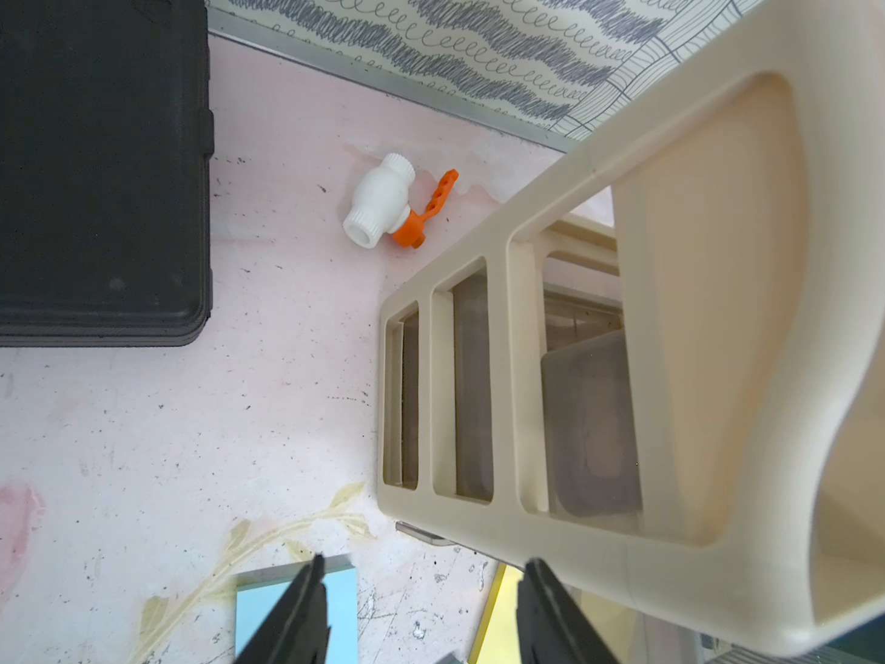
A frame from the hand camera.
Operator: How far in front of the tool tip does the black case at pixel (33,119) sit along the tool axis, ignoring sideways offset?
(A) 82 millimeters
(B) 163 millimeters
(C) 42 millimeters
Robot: B
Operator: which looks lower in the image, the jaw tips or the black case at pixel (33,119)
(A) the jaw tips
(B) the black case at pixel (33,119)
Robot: A
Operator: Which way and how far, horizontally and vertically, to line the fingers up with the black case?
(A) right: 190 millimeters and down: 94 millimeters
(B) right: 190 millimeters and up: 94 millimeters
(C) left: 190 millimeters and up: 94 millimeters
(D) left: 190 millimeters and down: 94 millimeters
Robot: C
